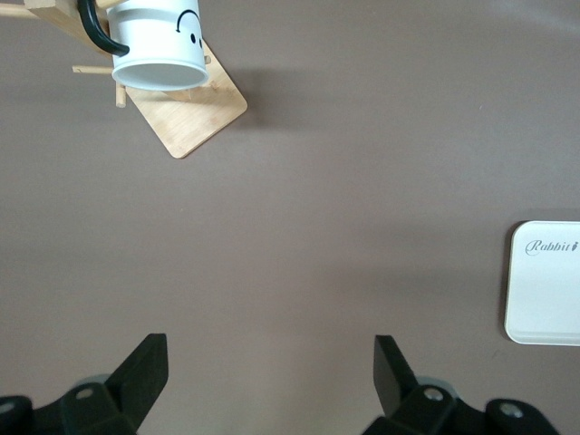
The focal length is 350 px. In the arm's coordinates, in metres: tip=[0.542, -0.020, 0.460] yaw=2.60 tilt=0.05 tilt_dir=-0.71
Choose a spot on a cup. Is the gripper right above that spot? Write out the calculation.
Cup: at (154, 43)
Going straight down, the gripper lands at: (300, 235)
Offset right in the image ≈ -0.122 m
Offset up in the image ≈ 0.216 m
Image right, in the arm's axes = (cos(yaw), sin(yaw)) = (cos(2.60), sin(2.60)) = (-0.857, 0.516)
Image up, in the arm's axes = (-sin(yaw), cos(yaw)) = (-0.516, -0.857)
Move = offset right * image right + offset up * image up = -0.122 * (-0.857, 0.516) + 0.216 * (-0.516, -0.857) = (-0.007, -0.248) m
Goal = tip + move = (0.542, -0.020) + (-0.007, -0.248) = (0.535, -0.268) m
Distance to move = sqrt((-0.007)^2 + (-0.248)^2) = 0.248 m
Lined up (within 0.02 m)? 0.248 >= 0.02, so no
